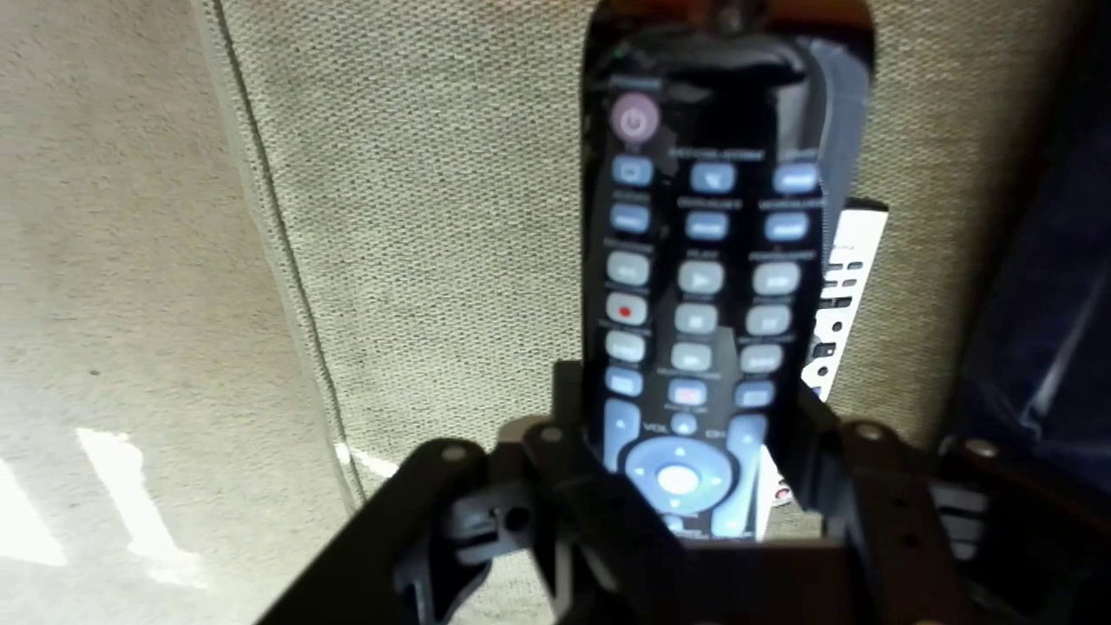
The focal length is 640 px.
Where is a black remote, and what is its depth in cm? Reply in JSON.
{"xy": [726, 83], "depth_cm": 10.6}
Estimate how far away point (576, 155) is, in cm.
28.1
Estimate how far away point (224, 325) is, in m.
0.818
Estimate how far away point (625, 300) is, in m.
0.129
